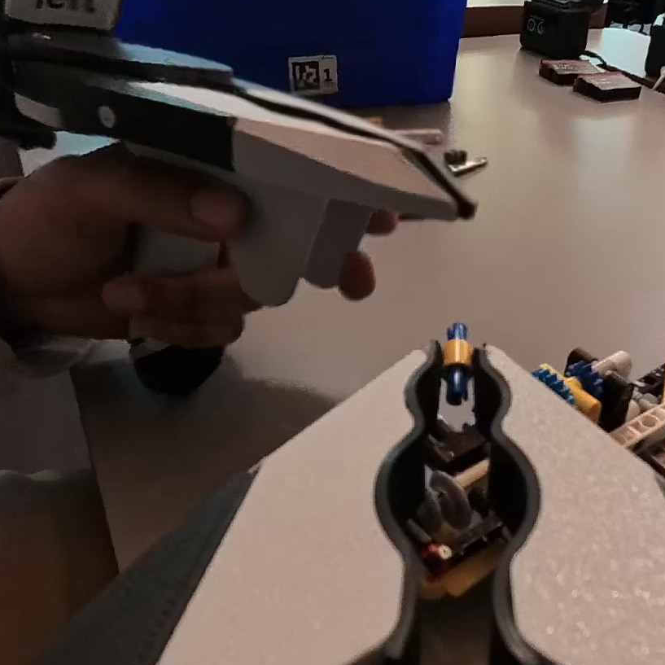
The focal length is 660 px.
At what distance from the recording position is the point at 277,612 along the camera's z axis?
0.073 metres

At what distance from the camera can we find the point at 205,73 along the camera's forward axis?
9.92 inches

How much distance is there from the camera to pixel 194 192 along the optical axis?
223mm

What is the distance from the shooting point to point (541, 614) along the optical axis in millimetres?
68

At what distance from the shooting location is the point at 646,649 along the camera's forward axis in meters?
0.061

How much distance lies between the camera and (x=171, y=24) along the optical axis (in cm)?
53.6

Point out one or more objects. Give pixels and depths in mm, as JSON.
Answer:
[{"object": "yellow bush", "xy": [457, 354], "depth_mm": 144}, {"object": "grey table", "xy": [652, 218], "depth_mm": 417}, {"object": "blue bin", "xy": [288, 24], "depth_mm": 557}]

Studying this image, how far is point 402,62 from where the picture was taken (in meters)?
0.600
